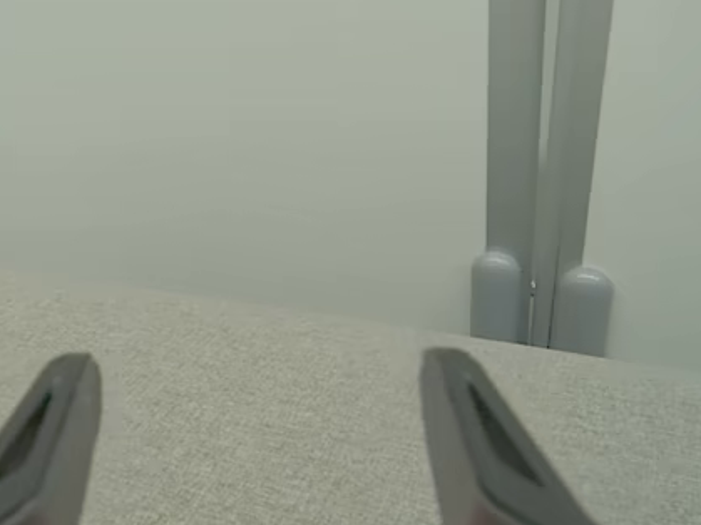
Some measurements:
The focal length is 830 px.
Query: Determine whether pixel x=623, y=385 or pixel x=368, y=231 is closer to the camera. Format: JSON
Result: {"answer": "pixel x=623, y=385"}
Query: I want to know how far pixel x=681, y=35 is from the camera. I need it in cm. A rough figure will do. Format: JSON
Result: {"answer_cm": 56}
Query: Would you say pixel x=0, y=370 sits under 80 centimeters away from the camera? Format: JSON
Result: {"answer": true}
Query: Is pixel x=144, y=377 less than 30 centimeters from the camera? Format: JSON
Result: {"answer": false}
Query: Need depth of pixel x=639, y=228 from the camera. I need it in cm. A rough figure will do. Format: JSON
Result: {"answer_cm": 64}
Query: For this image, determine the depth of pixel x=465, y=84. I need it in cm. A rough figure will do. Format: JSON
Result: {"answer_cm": 64}
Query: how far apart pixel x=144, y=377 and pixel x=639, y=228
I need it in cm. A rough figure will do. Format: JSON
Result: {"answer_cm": 40}
